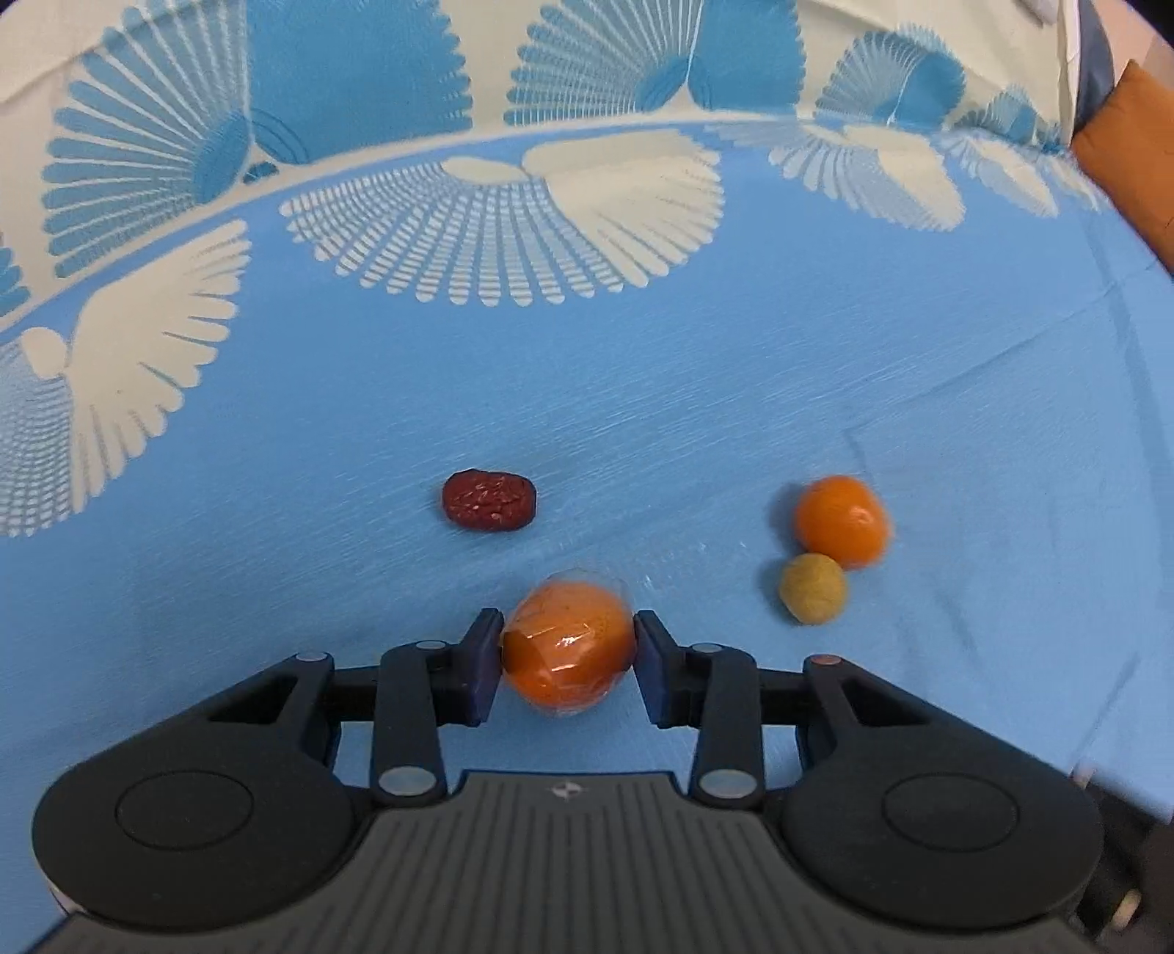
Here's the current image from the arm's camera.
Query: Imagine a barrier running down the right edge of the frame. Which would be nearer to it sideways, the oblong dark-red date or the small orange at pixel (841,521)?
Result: The small orange
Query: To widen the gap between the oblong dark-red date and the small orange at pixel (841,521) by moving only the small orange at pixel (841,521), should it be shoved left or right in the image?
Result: Right
